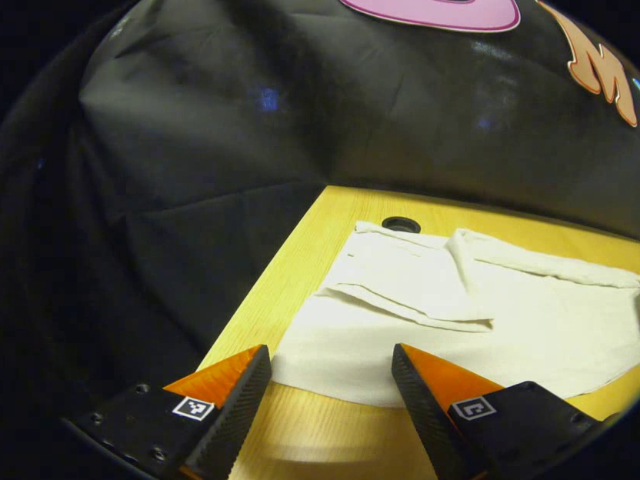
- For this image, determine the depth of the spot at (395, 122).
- 31 cm
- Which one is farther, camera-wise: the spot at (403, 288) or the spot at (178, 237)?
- The spot at (178, 237)
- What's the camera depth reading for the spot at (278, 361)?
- 18 cm
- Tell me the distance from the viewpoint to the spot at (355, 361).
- 17 cm
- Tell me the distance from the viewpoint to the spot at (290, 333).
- 20 cm
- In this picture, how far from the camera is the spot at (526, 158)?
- 27 cm
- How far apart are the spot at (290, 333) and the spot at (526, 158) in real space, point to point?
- 43 cm
